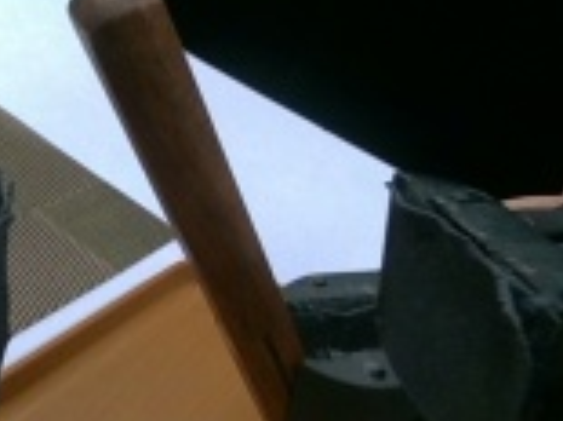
Operator: What depth would a depth sensor at the camera report for pixel 248,136? (in millimeters) Answer in JSON.
Robot: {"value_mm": 499}
Operator: How far into the scene is pixel 535,335, counting from the camera? (in millimeters) Answer in JSON.
Robot: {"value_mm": 79}
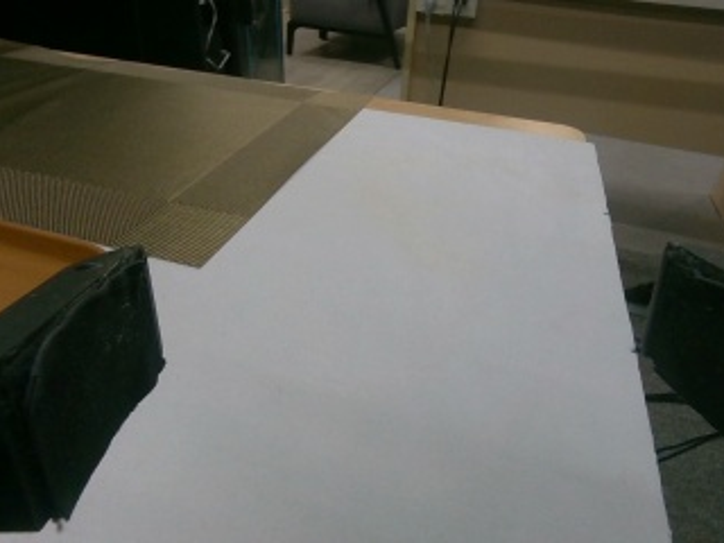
Operator: What depth would a depth sensor at the camera report for pixel 118,283? (in millimeters) Answer in JSON.
Robot: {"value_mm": 77}
Operator: How far into the scene is pixel 80,204, counting from the camera? (in millimeters) Answer in JSON.
Robot: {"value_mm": 281}
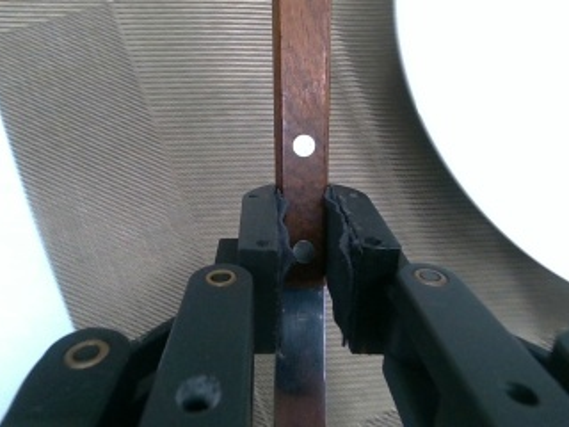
Operator: What depth would a depth sensor at the camera report for pixel 500,88? (in millimeters) Answer in JSON.
Robot: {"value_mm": 174}
Operator: How far into the scene is pixel 187,159, counting from the camera? (in millimeters) Answer in JSON.
Robot: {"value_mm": 160}
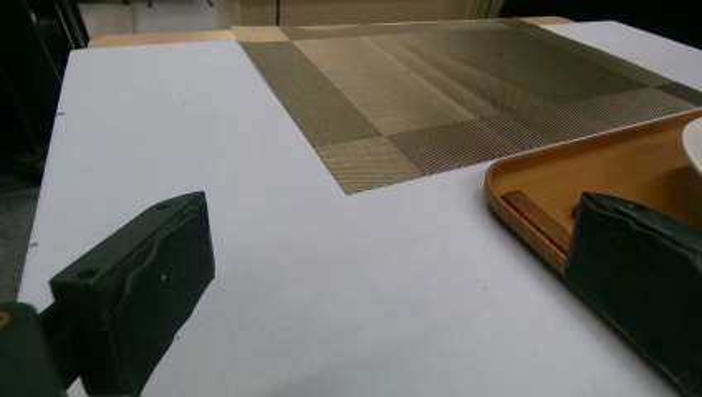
Operator: What depth would a depth sensor at the camera report for pixel 270,366? (in millimeters) Answer in JSON.
Robot: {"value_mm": 135}
Operator: How far into the scene is pixel 351,199, counting from the camera? (in millimeters) Answer in JSON.
Robot: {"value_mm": 208}
